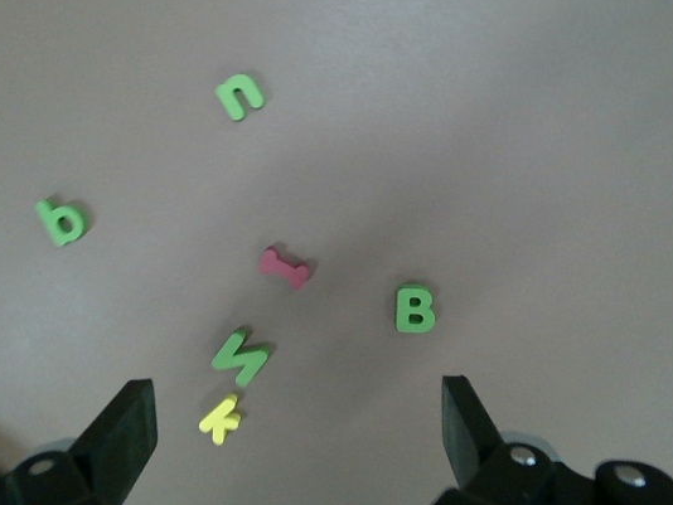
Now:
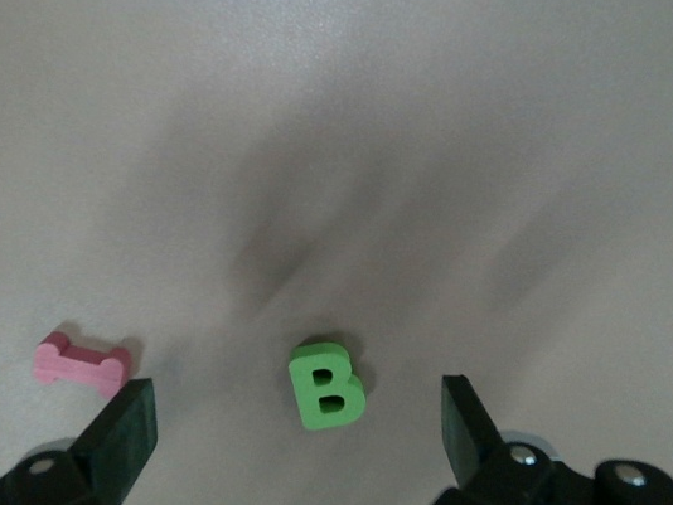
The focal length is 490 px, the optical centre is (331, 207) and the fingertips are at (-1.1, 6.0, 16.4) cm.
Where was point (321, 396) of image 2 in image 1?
[410, 313]
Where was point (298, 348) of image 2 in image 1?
[402, 284]
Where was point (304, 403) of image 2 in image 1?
[400, 316]
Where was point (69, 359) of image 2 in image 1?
[281, 262]
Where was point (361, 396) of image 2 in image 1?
[433, 317]
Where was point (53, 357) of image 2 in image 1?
[272, 259]
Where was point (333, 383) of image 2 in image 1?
[420, 307]
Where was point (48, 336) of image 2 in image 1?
[269, 247]
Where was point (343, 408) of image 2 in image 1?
[421, 322]
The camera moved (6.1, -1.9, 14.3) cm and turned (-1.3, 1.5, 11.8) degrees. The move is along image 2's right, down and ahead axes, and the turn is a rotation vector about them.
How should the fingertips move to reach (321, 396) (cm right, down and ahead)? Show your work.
Same point in image 1: (410, 313)
Lens distortion: small
Corrected for the turn = (410, 313) rotated by (1.3, -1.5, -11.8) degrees = (415, 284)
Parallax in y = 284 - 396 = -112 px
Pixels from centre = 284 - 207 = 77 px
Depth = (focal length × move down - pixels from centre × move ahead) / parallax = (490 × (-1.9) - 77 × 14.3) / (-112) = (-931 - 1101.1) / (-112) = -2032.1 / (-112) = 18.1 cm
Right of the camera = (x - centre x) × depth / focal length = (321 - 331) × 18.1 / 490 = -0.4 cm
Down from the camera = (y - centre y) × depth / focal length = (396 - 207) × 18.1 / 490 = 7.0 cm
Offset = (right, down, depth) - fingertips = (-0.4, 7.0, 18.1) - (-1.1, 6.0, 16.4) = (0.7, 1.0, 1.7) cm
Between the fingers? no
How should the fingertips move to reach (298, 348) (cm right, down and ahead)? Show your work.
Same point in image 1: (402, 284)
Lens distortion: small
Corrected for the turn = (402, 284) rotated by (1.3, -1.5, -11.8) degrees = (402, 258)
Parallax in x = 402 - 298 = 104 px
Pixels from centre = 402 - 331 = 71 px
Depth = (focal length × move right - pixels from centre × move ahead) / parallax = (490 × 6.1 - 71 × 14.3) / 104 = (2989 - 1015.3) / 104 = 1973.7 / 104 = 19.0 cm
Right of the camera = (x - centre x) × depth / focal length = (298 - 331) × 19.0 / 490 = -1.3 cm
Down from the camera = (y - centre y) × depth / focal length = (348 - 207) × 19.0 / 490 = 5.5 cm
Offset = (right, down, depth) - fingertips = (-1.3, 5.5, 19.0) - (-1.1, 6.0, 16.4) = (-0.2, -0.5, 2.6) cm
Between the fingers? no
